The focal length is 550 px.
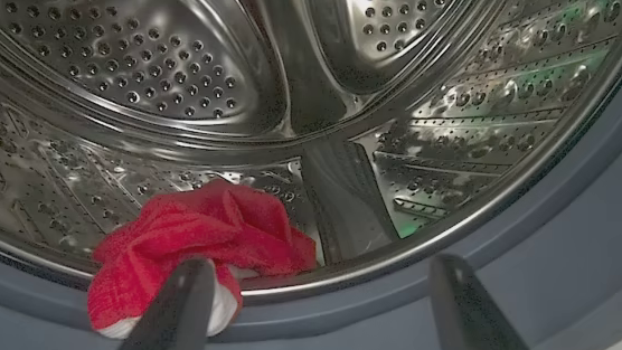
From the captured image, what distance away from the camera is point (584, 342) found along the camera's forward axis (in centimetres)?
18.9

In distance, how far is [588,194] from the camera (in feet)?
0.660

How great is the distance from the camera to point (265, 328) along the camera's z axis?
0.808ft

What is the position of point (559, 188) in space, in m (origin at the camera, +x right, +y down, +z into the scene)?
(0.098, 0.006, 0.214)

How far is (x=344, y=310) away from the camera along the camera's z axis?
0.813 ft

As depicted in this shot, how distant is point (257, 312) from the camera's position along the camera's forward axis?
25.1 cm

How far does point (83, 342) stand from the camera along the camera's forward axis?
22.3 centimetres

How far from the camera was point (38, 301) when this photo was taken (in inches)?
8.88

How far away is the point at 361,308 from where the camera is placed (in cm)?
24.7

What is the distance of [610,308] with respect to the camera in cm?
18.0
